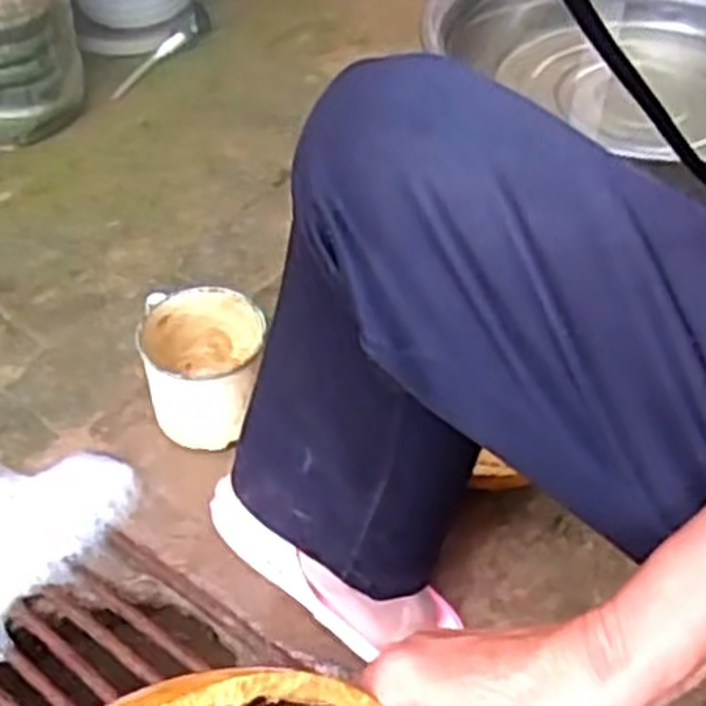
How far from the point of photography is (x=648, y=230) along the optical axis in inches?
16.48

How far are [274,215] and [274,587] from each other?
479 mm

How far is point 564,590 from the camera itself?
78.3cm

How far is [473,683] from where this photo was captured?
0.342 m

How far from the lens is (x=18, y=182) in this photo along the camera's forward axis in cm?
114.8

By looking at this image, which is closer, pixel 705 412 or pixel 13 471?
pixel 705 412

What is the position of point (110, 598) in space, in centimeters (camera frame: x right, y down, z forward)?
(-20.2, 20.6, 78.9)

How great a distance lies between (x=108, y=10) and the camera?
133.8 centimetres

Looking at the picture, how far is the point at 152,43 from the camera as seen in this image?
1.357m

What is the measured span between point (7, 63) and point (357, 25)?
52.8cm

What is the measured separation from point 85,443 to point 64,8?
613mm

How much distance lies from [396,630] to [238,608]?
5.47 inches

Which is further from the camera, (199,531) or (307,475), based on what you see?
(199,531)

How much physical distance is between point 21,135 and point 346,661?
0.789 metres

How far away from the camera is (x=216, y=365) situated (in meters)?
0.936

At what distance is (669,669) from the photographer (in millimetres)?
328

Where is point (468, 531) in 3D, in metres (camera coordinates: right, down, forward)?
(0.099, 0.155, 0.823)

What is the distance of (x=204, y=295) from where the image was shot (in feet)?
2.884

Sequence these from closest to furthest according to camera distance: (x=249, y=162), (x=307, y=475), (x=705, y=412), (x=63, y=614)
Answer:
(x=705, y=412)
(x=307, y=475)
(x=63, y=614)
(x=249, y=162)

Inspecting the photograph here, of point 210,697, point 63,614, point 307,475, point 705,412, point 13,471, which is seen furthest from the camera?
point 13,471

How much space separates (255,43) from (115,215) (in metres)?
0.395

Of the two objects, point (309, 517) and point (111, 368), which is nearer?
point (309, 517)

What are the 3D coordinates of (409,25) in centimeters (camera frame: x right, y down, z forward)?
(8.3, -48.5, 146.3)
